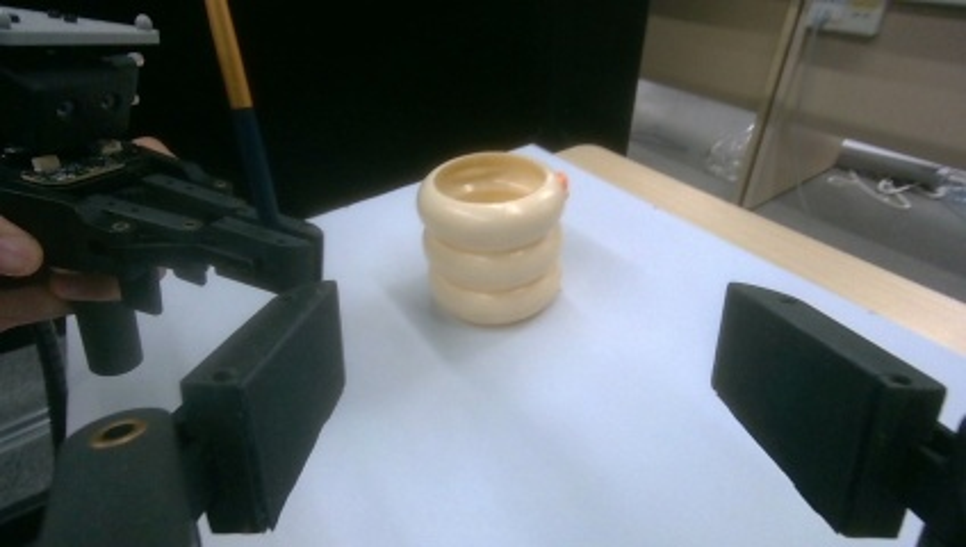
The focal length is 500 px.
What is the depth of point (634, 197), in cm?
50.5
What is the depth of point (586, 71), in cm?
127.7
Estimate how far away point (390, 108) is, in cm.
100.1
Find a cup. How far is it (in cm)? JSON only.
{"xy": [490, 288], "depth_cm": 33.7}
